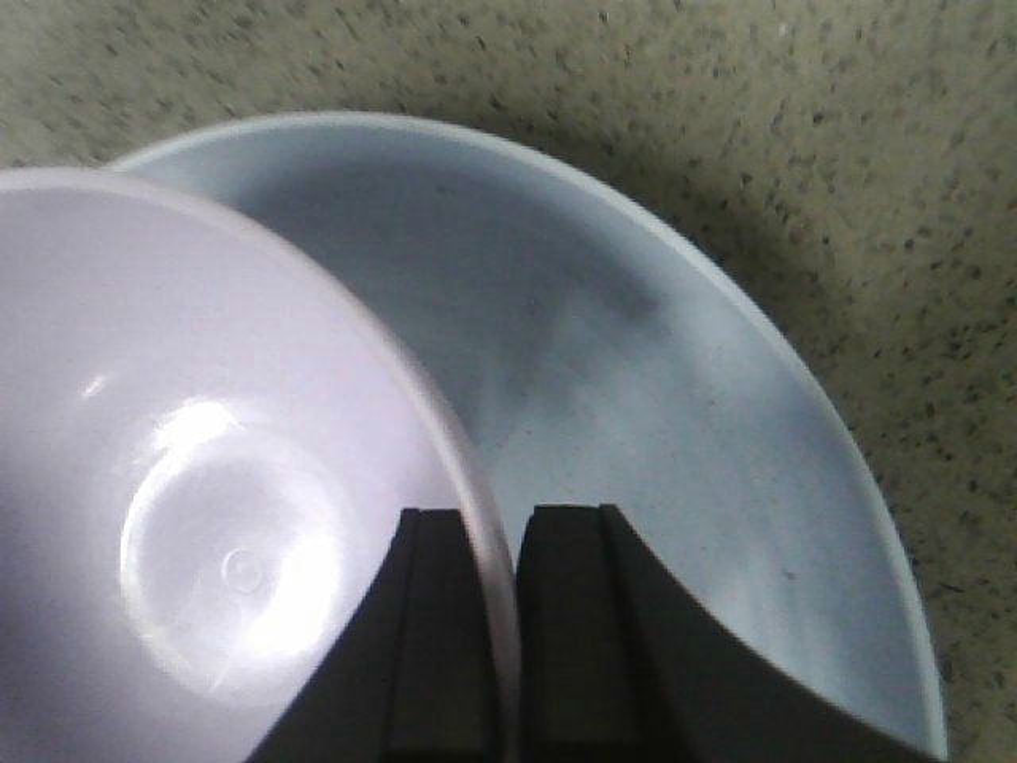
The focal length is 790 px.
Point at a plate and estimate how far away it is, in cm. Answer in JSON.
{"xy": [609, 369], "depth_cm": 16.7}
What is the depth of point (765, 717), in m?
0.065
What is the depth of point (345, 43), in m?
0.194
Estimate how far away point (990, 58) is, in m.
0.166
